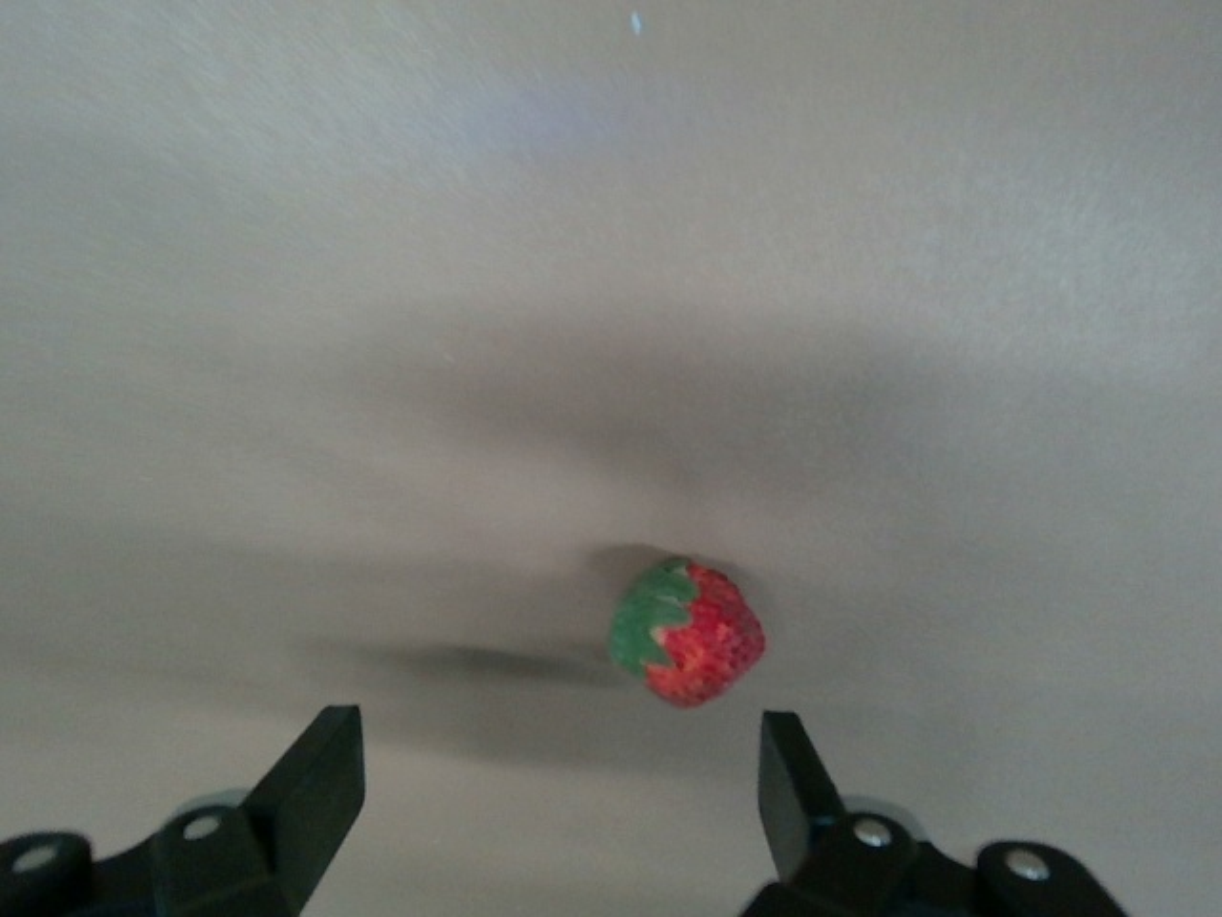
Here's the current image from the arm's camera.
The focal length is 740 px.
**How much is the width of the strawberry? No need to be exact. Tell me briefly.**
The strawberry has a width of 3 centimeters.

